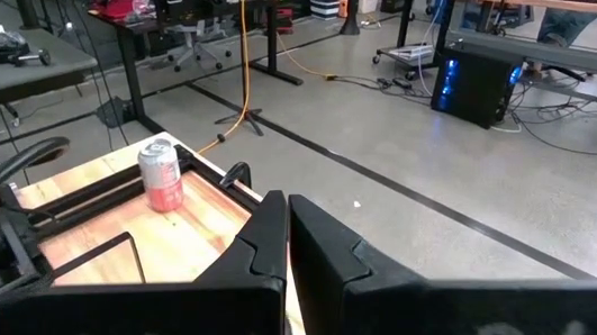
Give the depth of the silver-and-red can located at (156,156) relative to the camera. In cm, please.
60.1

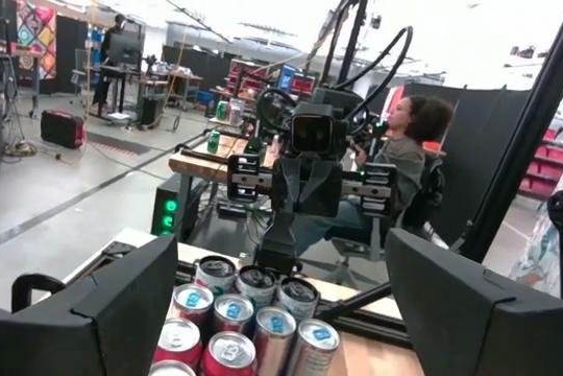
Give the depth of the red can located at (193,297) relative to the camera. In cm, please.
44.7

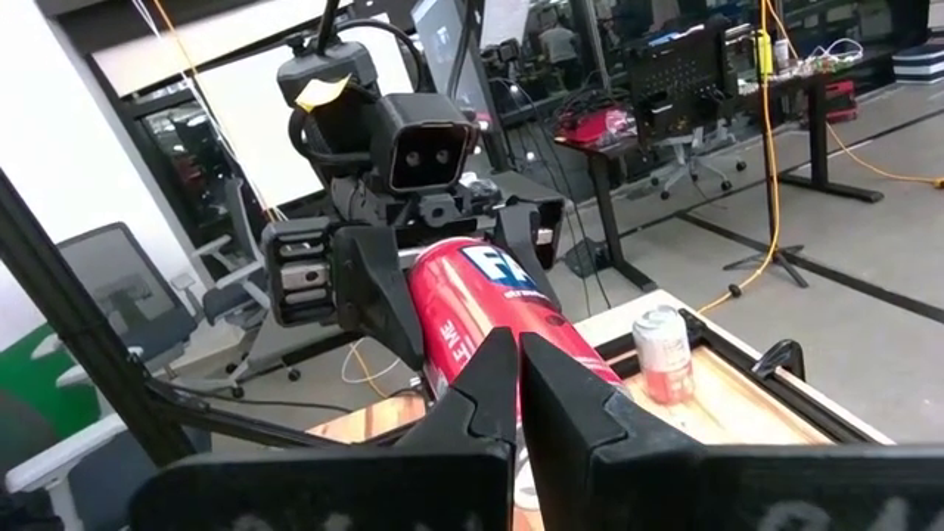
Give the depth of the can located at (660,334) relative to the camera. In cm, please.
60.1

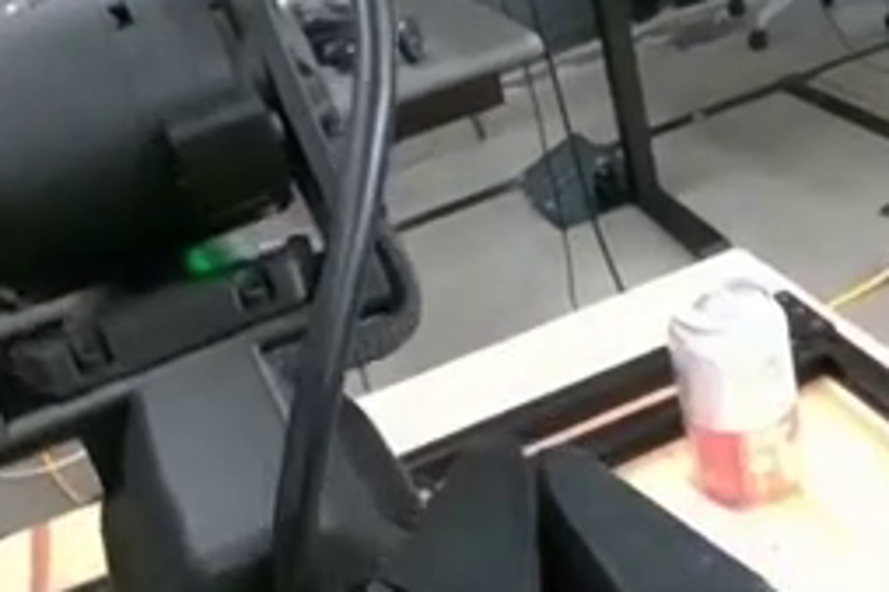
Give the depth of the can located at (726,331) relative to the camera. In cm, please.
61.6

